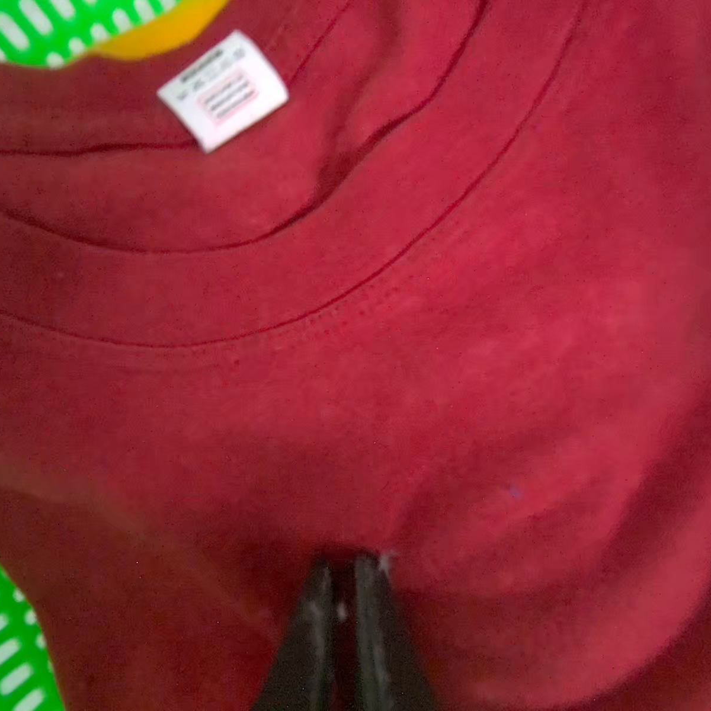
alignment offset from the gripper's centerline to the mustard yellow t-shirt near [160, 34] - left 2.0 in and up 4.4 in
viewer distance to the mustard yellow t-shirt near [160, 34] - 4.3 in
